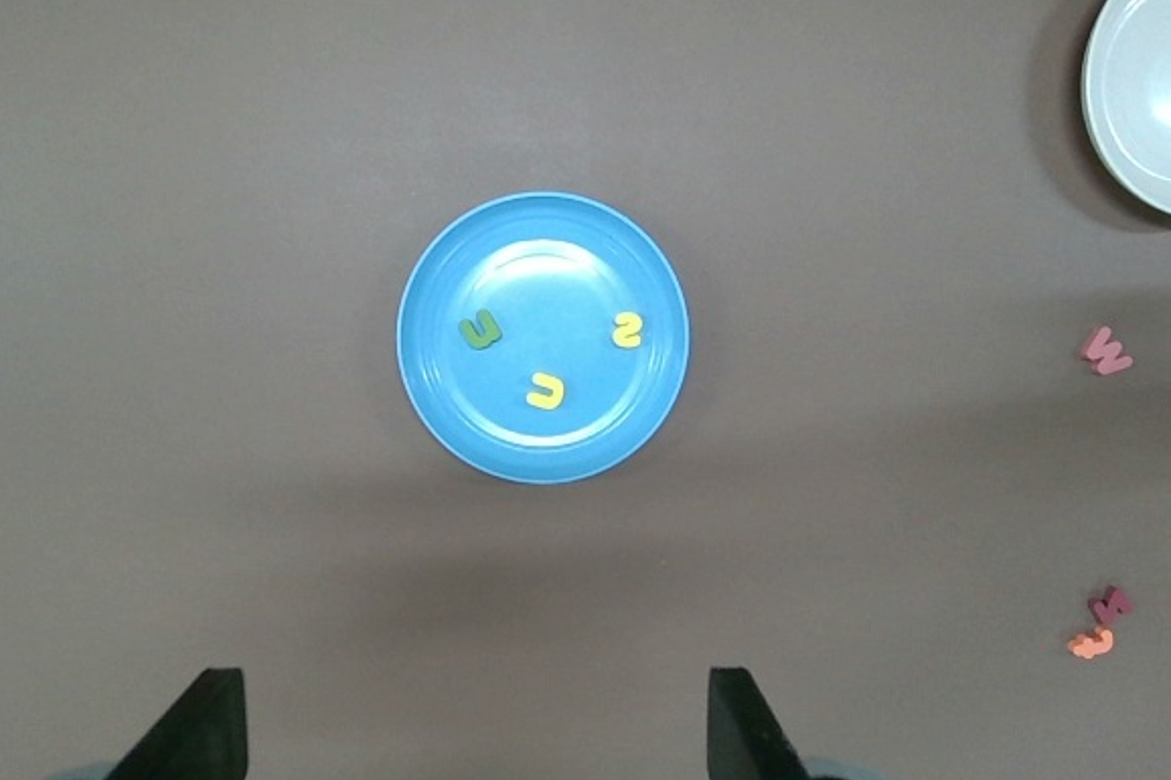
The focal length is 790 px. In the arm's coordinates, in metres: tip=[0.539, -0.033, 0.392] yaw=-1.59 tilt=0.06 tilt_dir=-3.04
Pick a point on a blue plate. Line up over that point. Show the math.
Blue plate: at (483, 426)
Going straight down, the gripper lands at: (510, 394)
Error right in the image ≈ -0.020 m
Error up in the image ≈ -0.021 m
Image right, in the arm's axes = (cos(yaw), sin(yaw)) = (cos(-1.59), sin(-1.59)) = (-0.019, -1.000)
Image up, in the arm's axes = (-sin(yaw), cos(yaw)) = (1.000, -0.019)
Move = error right · image right + error up · image up = -0.020 · (-0.019, -1.000) + (-0.021) · (1.000, -0.019) = (-0.021, 0.020) m
New position = tip + move = (0.539, -0.033) + (-0.021, 0.020) = (0.518, -0.013) m
Distance to move = √((-0.021)² + 0.020²) = 0.029 m
Lined up before moving (within 0.02 m)? 0.029 ≥ 0.02, so no
